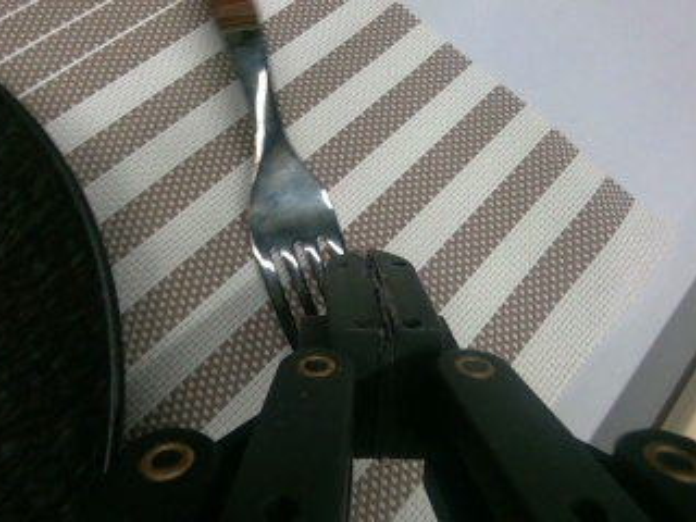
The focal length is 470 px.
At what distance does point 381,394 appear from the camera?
0.254ft

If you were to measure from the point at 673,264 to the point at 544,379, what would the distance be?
5.9cm

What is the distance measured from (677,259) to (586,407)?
5.8 centimetres

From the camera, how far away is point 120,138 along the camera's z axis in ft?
0.424

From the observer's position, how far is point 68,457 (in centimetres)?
8.3

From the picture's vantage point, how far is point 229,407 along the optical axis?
11.1cm

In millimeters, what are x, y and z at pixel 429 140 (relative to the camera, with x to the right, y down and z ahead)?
(25, -37, 148)

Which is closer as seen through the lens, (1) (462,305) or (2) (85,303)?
(2) (85,303)

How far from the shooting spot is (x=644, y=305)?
0.461ft

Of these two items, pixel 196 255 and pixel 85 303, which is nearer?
pixel 85 303

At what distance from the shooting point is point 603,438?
124 mm

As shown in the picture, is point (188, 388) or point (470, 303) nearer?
point (188, 388)

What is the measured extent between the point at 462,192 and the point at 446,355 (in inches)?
3.09

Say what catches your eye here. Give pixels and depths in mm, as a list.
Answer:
- striped placemat (470, 185): 144 mm
- steel fork (283, 205): 118 mm

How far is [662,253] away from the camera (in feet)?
0.484

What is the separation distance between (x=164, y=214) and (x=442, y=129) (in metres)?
0.088

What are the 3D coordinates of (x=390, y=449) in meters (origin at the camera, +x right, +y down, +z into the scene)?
(0.007, 0.032, 0.080)

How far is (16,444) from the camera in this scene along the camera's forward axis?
3.37 inches
